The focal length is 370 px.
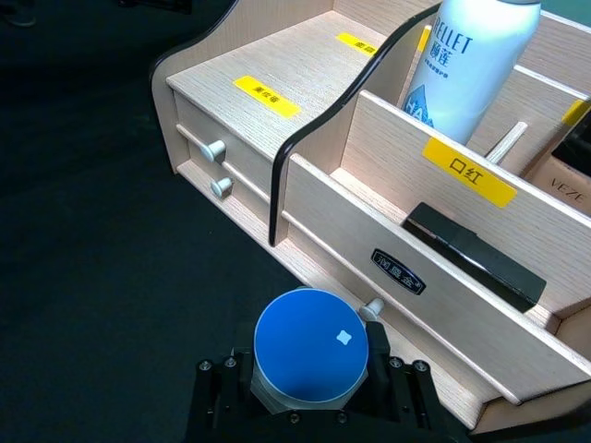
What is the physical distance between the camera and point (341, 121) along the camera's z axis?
0.695 feet

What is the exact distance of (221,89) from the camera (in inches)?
9.21

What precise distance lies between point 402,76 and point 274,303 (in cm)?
17.4

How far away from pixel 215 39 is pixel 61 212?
0.17m

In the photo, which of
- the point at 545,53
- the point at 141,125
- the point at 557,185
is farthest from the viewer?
the point at 141,125

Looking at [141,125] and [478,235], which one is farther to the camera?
[141,125]

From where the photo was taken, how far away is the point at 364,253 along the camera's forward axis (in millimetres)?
191

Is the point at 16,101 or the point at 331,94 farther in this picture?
the point at 16,101

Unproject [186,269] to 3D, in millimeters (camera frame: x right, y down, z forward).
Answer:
(-72, 32, 244)

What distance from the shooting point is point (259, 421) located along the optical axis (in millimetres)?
102

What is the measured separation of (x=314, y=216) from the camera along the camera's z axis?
0.676 feet

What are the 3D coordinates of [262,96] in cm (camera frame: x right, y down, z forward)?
(-2.0, -8.0, 23.3)

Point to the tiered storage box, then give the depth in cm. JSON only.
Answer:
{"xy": [305, 55], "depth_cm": 26.7}

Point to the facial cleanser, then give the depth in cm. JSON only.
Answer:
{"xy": [470, 65], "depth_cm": 16.8}

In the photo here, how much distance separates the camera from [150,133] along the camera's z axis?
0.32 meters

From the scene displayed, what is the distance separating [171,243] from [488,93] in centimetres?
21.3

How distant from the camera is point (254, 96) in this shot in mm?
232

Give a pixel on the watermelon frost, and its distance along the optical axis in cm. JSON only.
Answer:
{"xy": [311, 346], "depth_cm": 15.8}

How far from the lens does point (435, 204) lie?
21.1cm

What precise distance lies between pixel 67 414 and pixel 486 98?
0.27 metres
